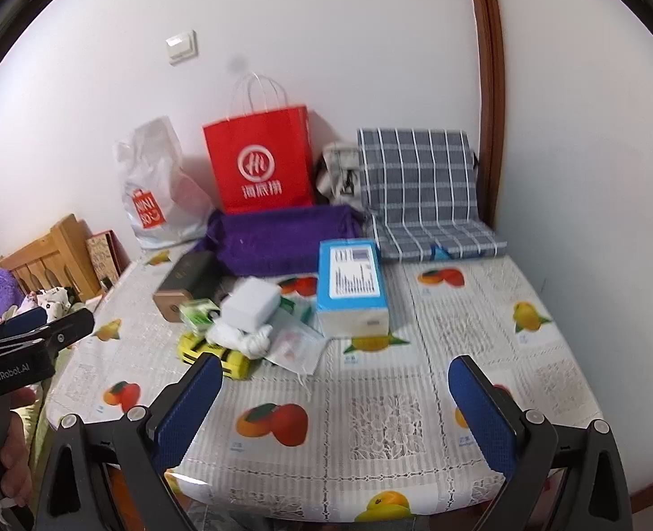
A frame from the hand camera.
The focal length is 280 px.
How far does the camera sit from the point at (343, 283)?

36.8 centimetres

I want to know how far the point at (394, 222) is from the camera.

57.7 centimetres

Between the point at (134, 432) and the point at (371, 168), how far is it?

56.1 centimetres

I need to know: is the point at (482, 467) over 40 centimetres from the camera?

no

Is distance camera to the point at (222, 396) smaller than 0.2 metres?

no

